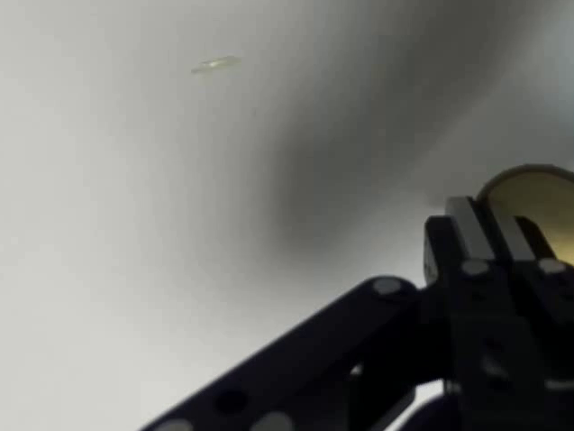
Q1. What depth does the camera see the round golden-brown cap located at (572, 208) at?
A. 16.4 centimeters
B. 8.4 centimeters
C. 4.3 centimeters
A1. A.

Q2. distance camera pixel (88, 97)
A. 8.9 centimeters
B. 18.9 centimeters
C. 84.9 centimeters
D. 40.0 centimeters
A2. B.

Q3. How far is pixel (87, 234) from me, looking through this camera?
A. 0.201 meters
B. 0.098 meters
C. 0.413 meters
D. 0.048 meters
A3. A.

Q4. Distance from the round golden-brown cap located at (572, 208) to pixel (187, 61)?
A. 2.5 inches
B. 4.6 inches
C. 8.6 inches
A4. B.

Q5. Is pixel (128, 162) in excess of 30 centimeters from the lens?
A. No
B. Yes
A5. A.

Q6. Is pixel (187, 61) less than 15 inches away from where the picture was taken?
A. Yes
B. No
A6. A.

